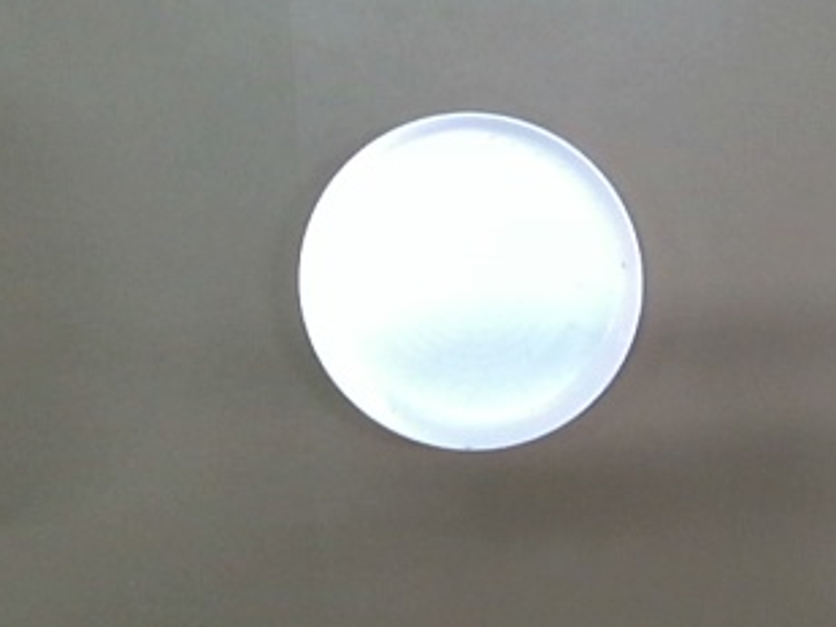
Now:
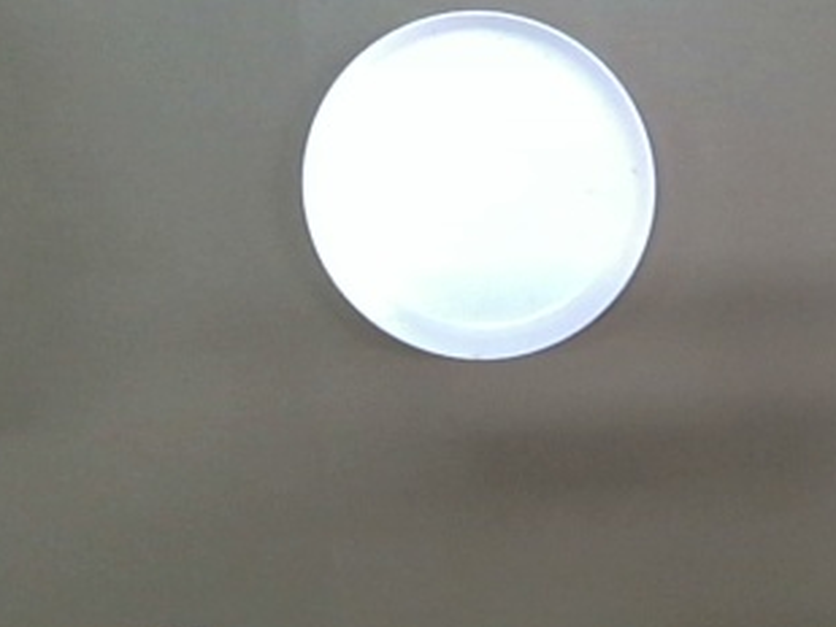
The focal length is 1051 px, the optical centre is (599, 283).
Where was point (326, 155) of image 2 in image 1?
[321, 250]
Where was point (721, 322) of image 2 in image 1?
[708, 411]
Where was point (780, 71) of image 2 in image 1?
[764, 168]
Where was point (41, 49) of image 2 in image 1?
[44, 148]
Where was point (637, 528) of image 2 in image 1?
[626, 613]
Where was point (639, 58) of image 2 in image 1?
[627, 155]
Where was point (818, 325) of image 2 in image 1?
[803, 413]
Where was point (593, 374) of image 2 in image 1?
[583, 462]
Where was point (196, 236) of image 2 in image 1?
[193, 328]
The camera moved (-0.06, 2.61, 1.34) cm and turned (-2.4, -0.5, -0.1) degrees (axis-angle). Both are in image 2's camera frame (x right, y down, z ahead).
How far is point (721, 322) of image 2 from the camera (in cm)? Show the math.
Same point in image 1: (708, 411)
Lens distortion: small
Corrected for the turn = (708, 411) rotated by (2.4, 0.5, 0.1) degrees = (717, 367)
Parallax in y = 367 - 322 = 45 px
Pixels from centre = 367 - 283 = 84 px
Depth = (focal length * move down - pixels from centre * move ahead) / parallax = (1051 * 2.61 - 84 * 1.34) / 45 = (2743.11 - 112.56) / 45 = 2630.55 / 45 = 58.5 cm
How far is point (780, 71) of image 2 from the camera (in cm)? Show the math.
Same point in image 1: (764, 168)
Lens distortion: small
Corrected for the turn = (764, 168) rotated by (2.4, 0.5, 0.1) degrees = (775, 123)
Parallax in y = 123 - 71 = 52 px
Pixels from centre = 123 - 283 = -160 px
Depth = (focal length * move down - pixels from centre * move ahead) / parallax = (1051 * 2.61 - (-160) * 1.34) / 52 = (2743.11 - (-214.4)) / 52 = 2957.51 / 52 = 56.9 cm
